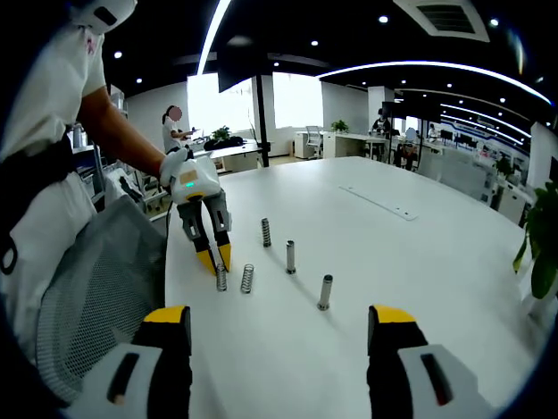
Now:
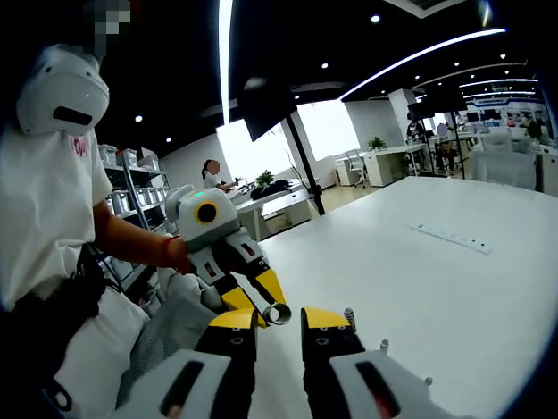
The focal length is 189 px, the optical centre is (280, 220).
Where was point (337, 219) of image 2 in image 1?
[279, 171]
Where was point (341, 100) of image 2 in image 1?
[319, 78]
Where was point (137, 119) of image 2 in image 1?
[117, 55]
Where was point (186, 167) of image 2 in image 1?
[148, 109]
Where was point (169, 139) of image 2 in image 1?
[139, 80]
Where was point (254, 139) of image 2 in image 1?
[221, 90]
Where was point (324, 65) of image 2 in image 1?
[314, 43]
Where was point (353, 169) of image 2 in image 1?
[309, 143]
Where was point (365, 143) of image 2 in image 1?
[329, 123]
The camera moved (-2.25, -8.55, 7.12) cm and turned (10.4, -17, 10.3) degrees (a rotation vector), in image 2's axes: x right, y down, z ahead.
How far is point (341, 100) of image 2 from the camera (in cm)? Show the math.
Match in image 1: (319, 78)
Lens distortion: too large to triangulate
Depth ~ 469.4 cm
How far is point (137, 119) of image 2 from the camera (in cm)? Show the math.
Match in image 1: (117, 55)
Lens distortion: too large to triangulate
Depth ~ 211.6 cm
